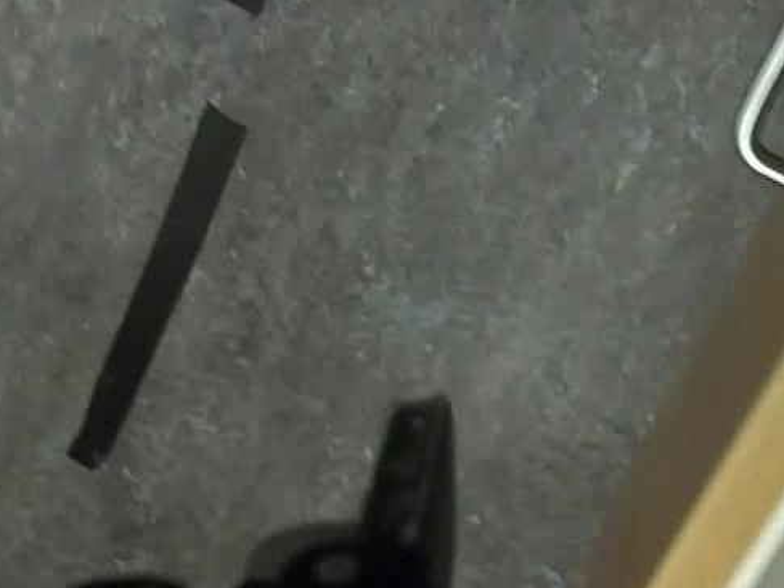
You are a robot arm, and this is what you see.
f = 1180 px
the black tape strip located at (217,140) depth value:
120.7 centimeters
